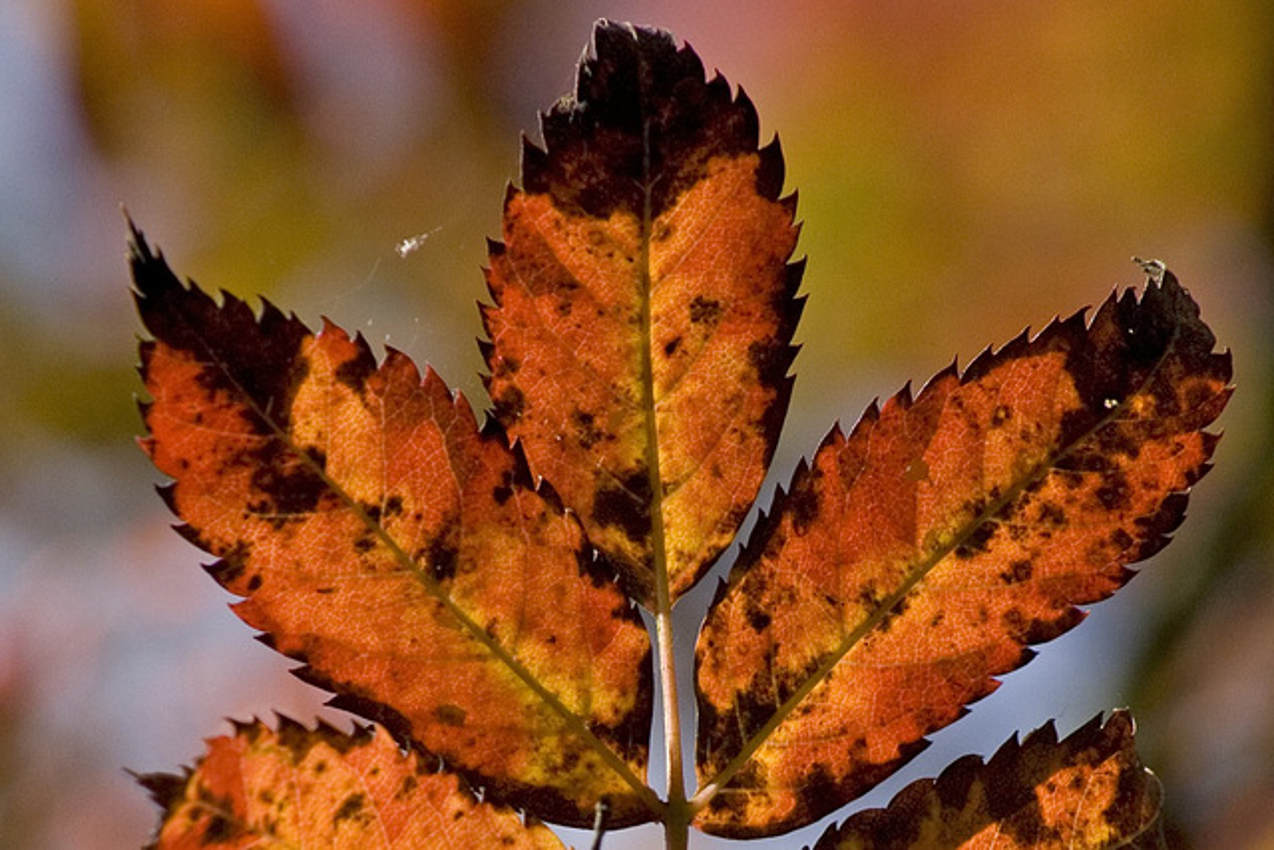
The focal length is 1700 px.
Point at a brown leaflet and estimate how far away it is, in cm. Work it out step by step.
Pixel: (399, 552)
Endpoints: (132, 261), (649, 799)
Span in the image = √((649 − 132)² + (799 − 261)²) = 746 px
True span ≈ 3.8 cm
Distance = focal length × true span / span in the image = 1700 × 3.8 / 746 = 8.7 cm
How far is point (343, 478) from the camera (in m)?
0.09
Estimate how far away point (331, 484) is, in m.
0.09
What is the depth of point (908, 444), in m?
0.09
